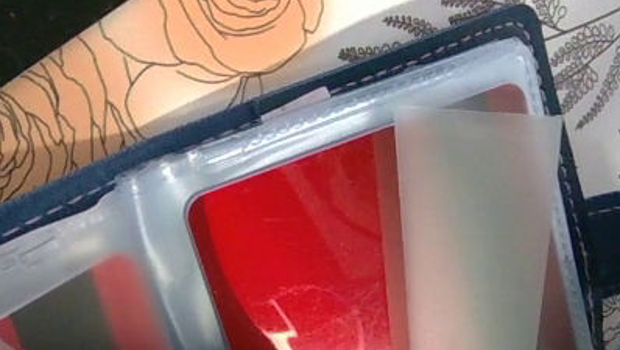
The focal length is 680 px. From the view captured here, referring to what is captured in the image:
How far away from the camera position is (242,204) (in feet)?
0.284

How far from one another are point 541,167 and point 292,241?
39 mm

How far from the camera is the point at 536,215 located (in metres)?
0.101

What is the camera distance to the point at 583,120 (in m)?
0.135

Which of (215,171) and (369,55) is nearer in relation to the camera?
(215,171)

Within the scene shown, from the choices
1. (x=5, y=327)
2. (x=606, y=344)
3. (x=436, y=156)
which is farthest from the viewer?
(x=606, y=344)

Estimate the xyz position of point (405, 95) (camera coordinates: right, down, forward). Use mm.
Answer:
(13, -11, 93)

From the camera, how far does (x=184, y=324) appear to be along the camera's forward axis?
8.5cm

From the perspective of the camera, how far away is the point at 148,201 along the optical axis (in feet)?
0.270

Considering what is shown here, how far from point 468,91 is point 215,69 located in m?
0.036

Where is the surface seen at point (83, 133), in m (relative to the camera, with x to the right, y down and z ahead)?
(-0.029, -0.005, 0.084)

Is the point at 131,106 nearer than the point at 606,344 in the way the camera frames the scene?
Yes

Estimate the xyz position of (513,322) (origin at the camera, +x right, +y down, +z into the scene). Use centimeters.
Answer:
(3.0, 2.2, 10.3)

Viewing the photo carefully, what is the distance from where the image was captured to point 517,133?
99mm

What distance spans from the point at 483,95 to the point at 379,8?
2.3cm

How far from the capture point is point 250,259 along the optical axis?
0.288ft

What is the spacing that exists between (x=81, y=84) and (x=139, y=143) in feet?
0.034

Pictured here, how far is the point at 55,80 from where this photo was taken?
82 millimetres

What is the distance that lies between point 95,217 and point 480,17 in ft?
0.242

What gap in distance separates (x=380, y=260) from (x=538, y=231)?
2.5 cm

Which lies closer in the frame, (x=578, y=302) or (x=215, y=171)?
(x=215, y=171)

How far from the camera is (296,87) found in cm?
9.7

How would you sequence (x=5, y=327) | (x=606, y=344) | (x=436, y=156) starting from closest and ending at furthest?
(x=5, y=327) → (x=436, y=156) → (x=606, y=344)
